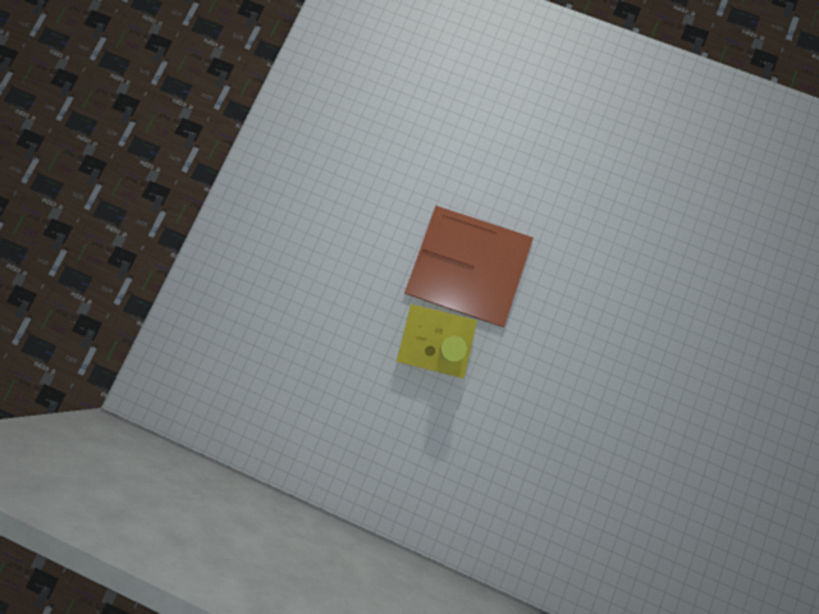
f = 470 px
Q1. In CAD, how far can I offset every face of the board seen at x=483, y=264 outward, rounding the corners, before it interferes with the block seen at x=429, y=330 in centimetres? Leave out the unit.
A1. 0.7

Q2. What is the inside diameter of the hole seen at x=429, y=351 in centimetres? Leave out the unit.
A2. 1.8

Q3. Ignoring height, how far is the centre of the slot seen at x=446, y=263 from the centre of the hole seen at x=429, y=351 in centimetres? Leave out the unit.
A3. 16.5

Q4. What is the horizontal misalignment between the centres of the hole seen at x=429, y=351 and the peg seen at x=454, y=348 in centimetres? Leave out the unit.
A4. 3.7

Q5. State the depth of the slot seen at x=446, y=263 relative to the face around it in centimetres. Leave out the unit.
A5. 0.7

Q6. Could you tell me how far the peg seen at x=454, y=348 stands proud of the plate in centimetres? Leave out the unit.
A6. 6.5

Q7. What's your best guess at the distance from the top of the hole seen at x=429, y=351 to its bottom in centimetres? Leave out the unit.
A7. 3.1

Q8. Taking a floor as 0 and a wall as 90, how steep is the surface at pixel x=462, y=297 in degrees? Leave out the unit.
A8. 0

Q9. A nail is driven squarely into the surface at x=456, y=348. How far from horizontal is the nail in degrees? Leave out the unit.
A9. 90

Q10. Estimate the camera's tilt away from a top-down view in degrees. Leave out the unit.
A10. 8

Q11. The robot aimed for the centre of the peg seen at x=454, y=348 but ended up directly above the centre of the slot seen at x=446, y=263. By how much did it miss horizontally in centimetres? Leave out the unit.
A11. 16.1

